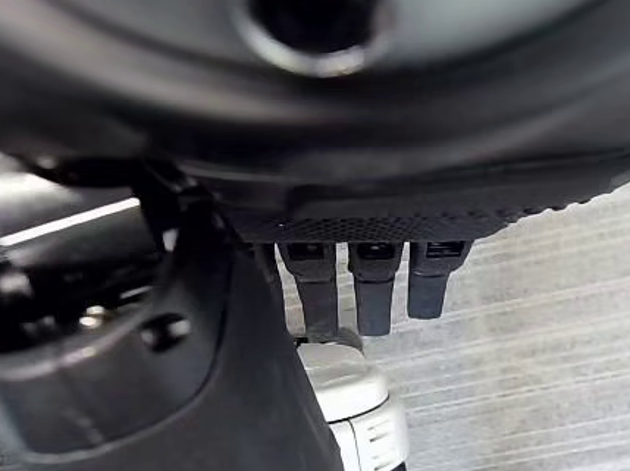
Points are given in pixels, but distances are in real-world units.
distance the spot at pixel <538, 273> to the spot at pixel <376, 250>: 21.0 in
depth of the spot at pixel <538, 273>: 23.0 in
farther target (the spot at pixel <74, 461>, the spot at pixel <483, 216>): The spot at pixel <483, 216>
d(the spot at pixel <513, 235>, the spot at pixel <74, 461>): 24.5 in
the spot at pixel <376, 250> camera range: 5.5 in
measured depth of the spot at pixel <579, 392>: 22.3 in
